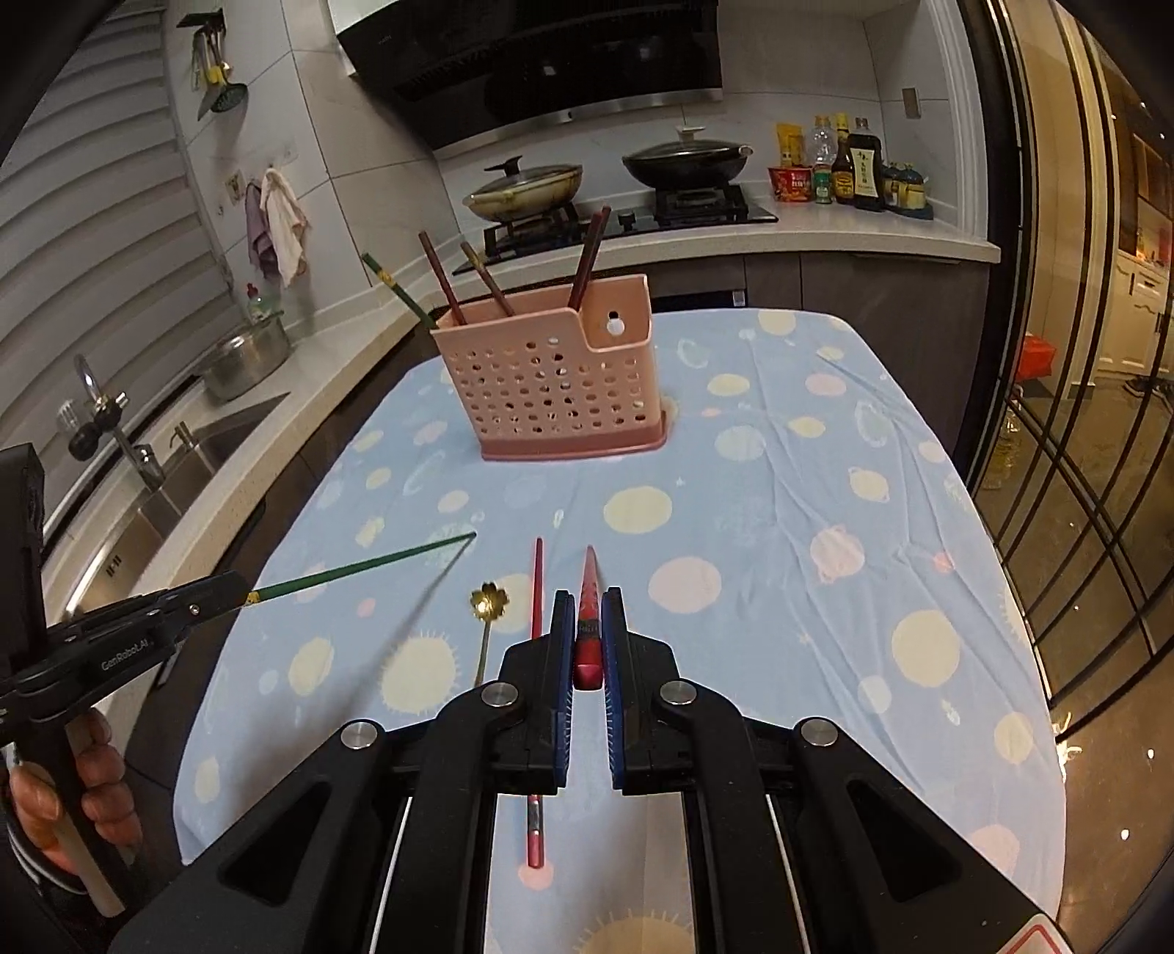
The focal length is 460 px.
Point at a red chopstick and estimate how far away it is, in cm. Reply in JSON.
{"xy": [536, 839], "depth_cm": 18.9}
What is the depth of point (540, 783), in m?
0.063
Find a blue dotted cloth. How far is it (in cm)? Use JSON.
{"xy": [805, 544], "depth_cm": 29.7}
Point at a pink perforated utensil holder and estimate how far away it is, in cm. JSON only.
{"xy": [552, 382], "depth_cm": 37.5}
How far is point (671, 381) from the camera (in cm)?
49.1
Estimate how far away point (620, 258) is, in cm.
81.3
